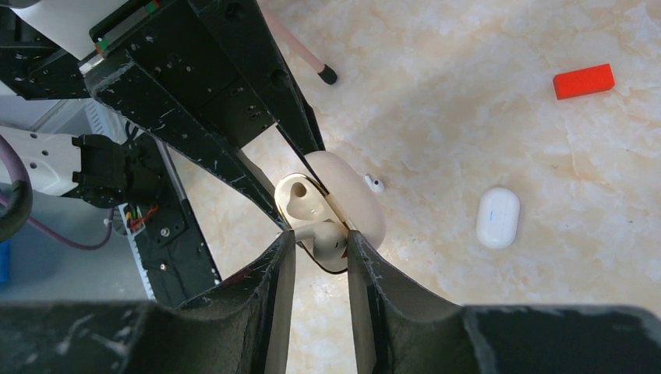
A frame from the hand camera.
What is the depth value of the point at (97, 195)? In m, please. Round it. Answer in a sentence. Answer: The camera is separated from the point at (97, 195) by 0.44 m.
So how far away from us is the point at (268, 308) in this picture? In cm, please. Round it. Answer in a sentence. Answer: In this image, the depth of the point at (268, 308) is roughly 7 cm.
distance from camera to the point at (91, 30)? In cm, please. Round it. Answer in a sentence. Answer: Measured from the camera, the point at (91, 30) is 13 cm away.
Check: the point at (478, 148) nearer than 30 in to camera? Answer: Yes
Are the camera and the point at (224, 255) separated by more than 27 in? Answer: No
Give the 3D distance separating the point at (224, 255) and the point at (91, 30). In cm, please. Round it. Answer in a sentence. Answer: The distance of the point at (224, 255) from the point at (91, 30) is about 40 cm.
